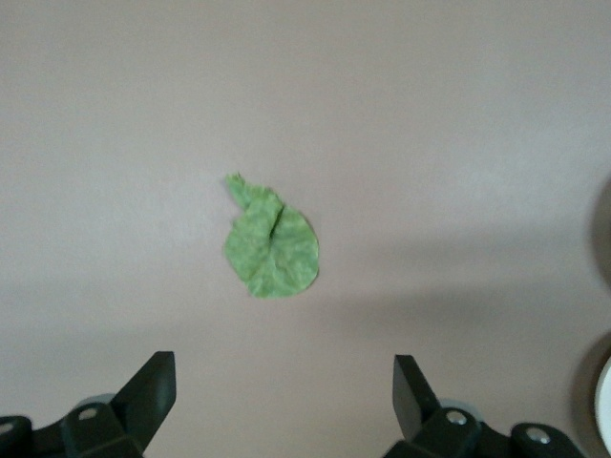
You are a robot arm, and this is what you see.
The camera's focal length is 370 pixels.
In this picture, how far from the camera is the point at (x=220, y=394)? Report lengths in m.
Answer: About 0.427 m.
In this picture, how far from the camera is the point at (x=213, y=80)? Report lengths in m.
Answer: About 0.420 m.
In this picture, how far from the camera is the point at (x=242, y=21)? Report lengths in m.
Answer: About 0.419 m.
In this picture, how far from the camera is the point at (x=279, y=220)? Report lengths in m.
Answer: About 0.418 m.
In this picture, how far from the camera is the point at (x=283, y=285)? Report lengths in m.
Answer: About 0.423 m.
In this picture, how far from the camera is the point at (x=374, y=41)? Report lengths in m.
Answer: About 0.418 m.
